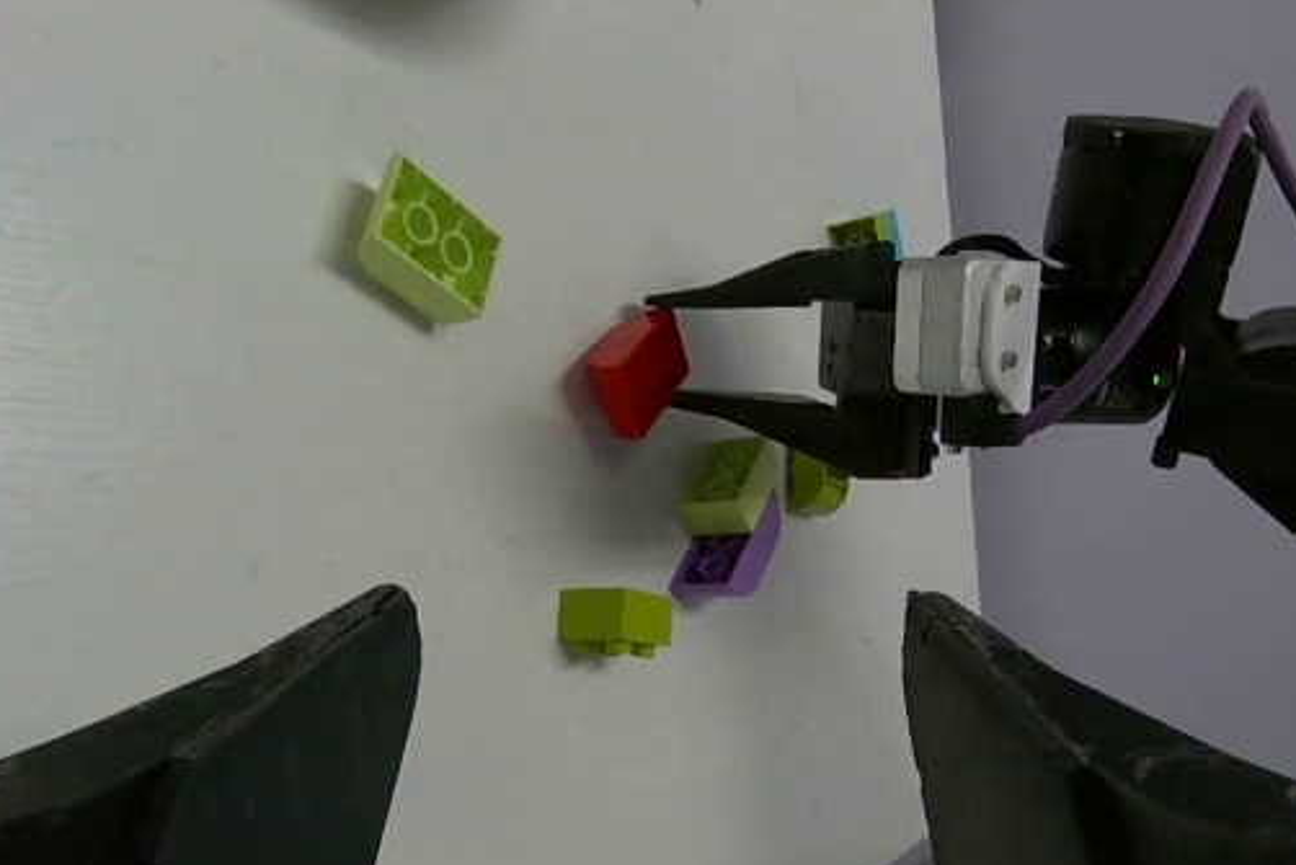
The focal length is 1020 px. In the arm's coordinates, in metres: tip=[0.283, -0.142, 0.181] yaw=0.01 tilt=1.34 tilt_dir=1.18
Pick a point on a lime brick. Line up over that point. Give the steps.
Lime brick: at (429, 249)
Where the gripper would land: (57, 650)
Gap right in the picture ≈ 0.083 m
Gap up in the picture ≈ 0.132 m
Picture right, in the arm's axes = (cos(yaw), sin(yaw)) = (cos(0.01), sin(0.01)) = (1.000, 0.010)
Picture up, in the arm's axes = (-sin(yaw), cos(yaw)) = (-0.010, 1.000)
Move = gap right * picture right + gap up * picture up = 0.083 * (1.000, 0.010) + 0.132 * (-0.010, 1.000) = (0.082, 0.133) m
Goal = tip + move = (0.283, -0.142) + (0.082, 0.133) = (0.365, -0.009) m
Distance to move = sqrt(0.082^2 + 0.133^2) = 0.156 m
Lined up before the move (within 0.02 m)? 0.156 >= 0.02, so no
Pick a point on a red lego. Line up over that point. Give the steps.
Red lego: at (641, 365)
Where the gripper would land: (57, 650)
Gap right in the picture ≈ 0.195 m
Gap up in the picture ≈ 0.127 m
Picture right, in the arm's axes = (cos(yaw), sin(yaw)) = (cos(0.01), sin(0.01)) = (1.000, 0.010)
Picture up, in the arm's axes = (-sin(yaw), cos(yaw)) = (-0.010, 1.000)
Move = gap right * picture right + gap up * picture up = 0.195 * (1.000, 0.010) + 0.127 * (-0.010, 1.000) = (0.194, 0.129) m
Goal = tip + move = (0.283, -0.142) + (0.194, 0.129) = (0.477, -0.013) m
Distance to move = sqrt(0.194^2 + 0.129^2) = 0.233 m
Lined up before the move (within 0.02 m)? 0.233 >= 0.02, so no
